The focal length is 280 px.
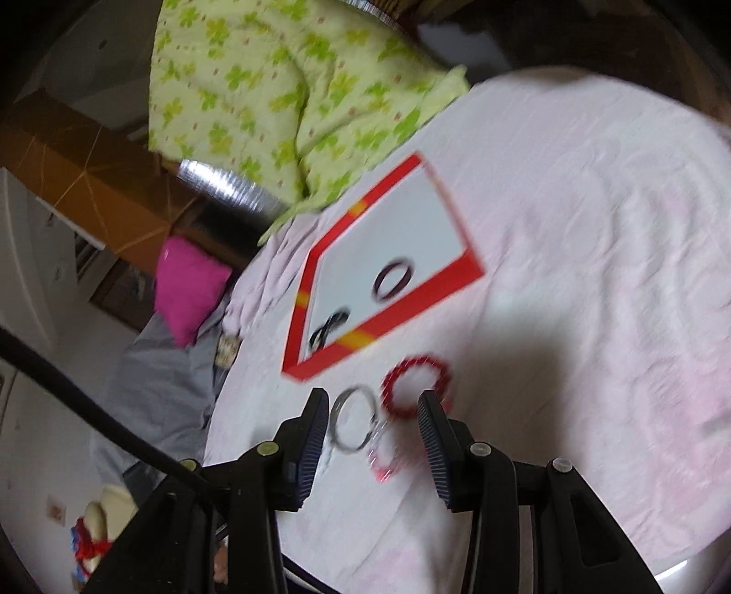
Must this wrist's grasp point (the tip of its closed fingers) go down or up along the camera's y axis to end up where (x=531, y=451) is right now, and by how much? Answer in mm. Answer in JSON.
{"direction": "down", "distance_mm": 36}

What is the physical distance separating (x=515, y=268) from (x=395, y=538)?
0.725 ft

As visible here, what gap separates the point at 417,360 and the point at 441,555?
153 millimetres

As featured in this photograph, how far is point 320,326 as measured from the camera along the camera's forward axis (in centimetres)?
37.3

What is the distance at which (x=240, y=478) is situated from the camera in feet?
0.21

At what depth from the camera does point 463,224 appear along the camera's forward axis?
264 mm

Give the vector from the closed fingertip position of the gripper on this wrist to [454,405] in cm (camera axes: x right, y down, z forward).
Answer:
(5.6, 2.0, 5.0)

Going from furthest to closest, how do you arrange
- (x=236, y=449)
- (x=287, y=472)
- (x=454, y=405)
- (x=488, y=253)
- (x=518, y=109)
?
(x=236, y=449) → (x=518, y=109) → (x=488, y=253) → (x=454, y=405) → (x=287, y=472)

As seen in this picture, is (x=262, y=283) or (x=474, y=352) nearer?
(x=474, y=352)

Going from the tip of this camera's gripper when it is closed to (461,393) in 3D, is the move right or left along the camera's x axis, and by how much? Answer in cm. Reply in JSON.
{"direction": "right", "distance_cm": 6.1}

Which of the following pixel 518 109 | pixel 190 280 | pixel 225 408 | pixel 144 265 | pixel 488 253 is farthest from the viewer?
pixel 144 265

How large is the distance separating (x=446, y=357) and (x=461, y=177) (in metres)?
0.23

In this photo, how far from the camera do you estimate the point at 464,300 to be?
21.8 centimetres

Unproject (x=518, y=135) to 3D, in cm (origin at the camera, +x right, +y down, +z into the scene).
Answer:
(18.1, -22.7, 25.1)

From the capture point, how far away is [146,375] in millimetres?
801

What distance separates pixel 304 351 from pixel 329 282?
11.7cm

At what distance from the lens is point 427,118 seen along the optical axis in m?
0.50

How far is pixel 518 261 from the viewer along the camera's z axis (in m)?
0.19

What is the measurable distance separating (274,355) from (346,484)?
1.077 feet

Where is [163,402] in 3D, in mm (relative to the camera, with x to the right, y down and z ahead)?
(-727, 283, 760)

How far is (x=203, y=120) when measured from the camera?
2.296 ft

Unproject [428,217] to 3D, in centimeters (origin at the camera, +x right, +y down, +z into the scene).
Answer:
(6.6, -12.0, 30.3)

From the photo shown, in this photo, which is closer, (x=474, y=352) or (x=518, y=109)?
(x=474, y=352)

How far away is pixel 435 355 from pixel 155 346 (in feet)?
3.77

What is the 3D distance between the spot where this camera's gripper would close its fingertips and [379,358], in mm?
134

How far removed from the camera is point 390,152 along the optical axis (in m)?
0.57

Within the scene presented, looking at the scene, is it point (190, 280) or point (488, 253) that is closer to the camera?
point (488, 253)
